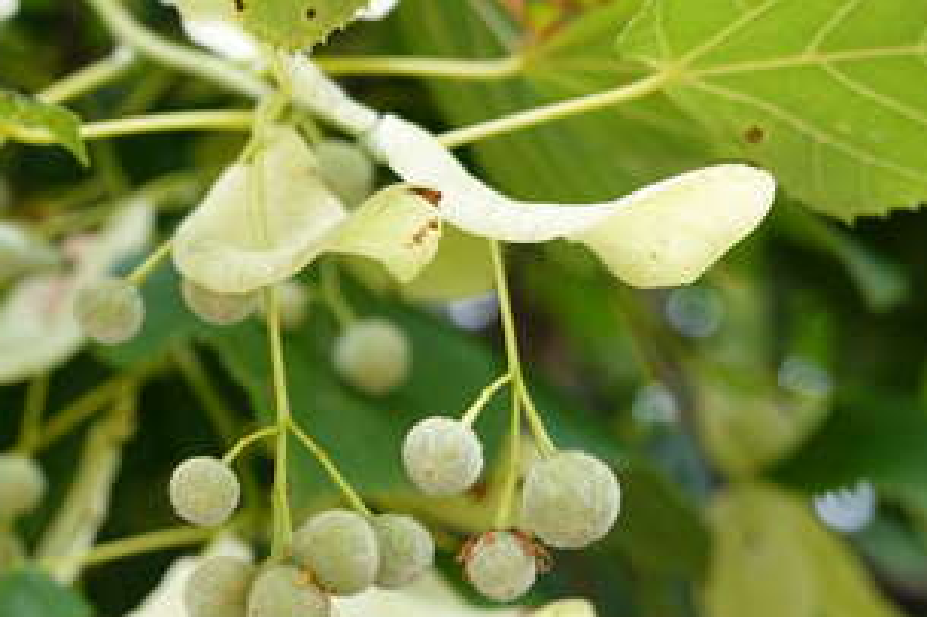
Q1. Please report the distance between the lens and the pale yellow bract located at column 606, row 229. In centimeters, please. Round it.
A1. 27 cm

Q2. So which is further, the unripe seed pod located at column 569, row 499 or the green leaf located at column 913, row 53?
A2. the green leaf

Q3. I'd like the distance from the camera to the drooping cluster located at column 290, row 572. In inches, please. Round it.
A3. 11 in

